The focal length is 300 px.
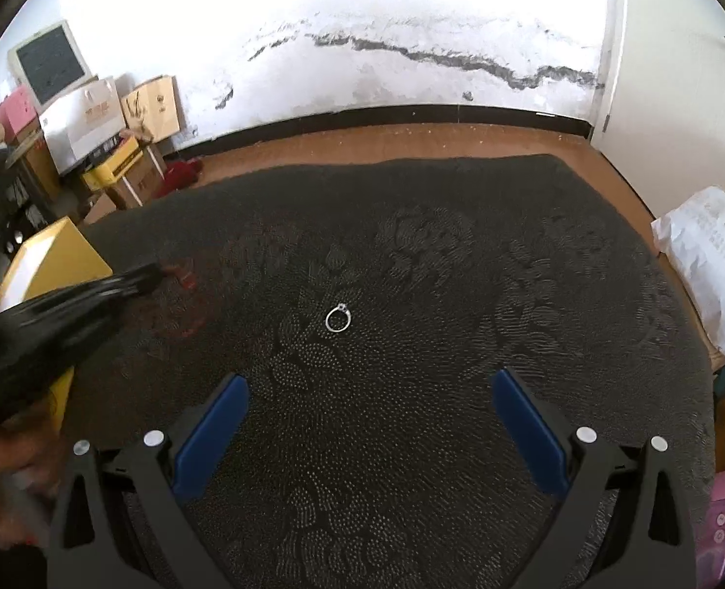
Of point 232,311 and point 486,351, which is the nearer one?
point 486,351

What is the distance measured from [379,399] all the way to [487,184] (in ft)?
0.832

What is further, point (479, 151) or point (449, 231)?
point (479, 151)

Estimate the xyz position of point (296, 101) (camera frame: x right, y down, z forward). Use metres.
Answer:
(-0.329, -0.939, 1.218)

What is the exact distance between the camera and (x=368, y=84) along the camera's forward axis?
114.9cm

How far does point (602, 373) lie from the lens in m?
0.165

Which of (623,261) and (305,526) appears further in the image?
(623,261)

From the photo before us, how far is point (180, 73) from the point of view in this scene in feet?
3.258

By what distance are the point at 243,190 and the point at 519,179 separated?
33.8cm

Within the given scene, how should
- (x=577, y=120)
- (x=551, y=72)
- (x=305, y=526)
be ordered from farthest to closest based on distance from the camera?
1. (x=577, y=120)
2. (x=551, y=72)
3. (x=305, y=526)

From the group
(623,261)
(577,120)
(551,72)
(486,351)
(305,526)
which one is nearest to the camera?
(305,526)

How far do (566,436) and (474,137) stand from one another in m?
1.441

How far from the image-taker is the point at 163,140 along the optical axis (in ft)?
4.289

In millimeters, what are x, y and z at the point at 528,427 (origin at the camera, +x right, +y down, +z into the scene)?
(52, 43, 78)

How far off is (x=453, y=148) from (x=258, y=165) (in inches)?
35.03

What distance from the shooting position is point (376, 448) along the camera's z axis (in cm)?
16.7

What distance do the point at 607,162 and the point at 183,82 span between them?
87.72 inches

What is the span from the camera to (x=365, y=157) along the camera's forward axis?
115.9cm

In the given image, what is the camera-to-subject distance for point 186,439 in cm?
6.7

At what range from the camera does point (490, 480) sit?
5.66 inches

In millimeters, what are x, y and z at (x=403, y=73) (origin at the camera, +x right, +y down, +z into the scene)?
(179, -1015, 1094)

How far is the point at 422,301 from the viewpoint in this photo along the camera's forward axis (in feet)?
0.729

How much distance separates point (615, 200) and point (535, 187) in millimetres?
1093
